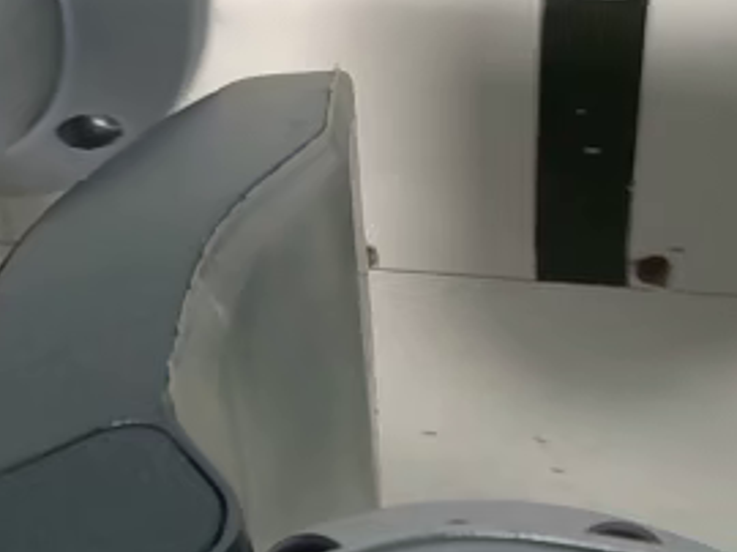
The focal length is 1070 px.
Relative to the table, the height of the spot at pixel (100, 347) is 5 inches.
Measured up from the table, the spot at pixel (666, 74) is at 0 inches.
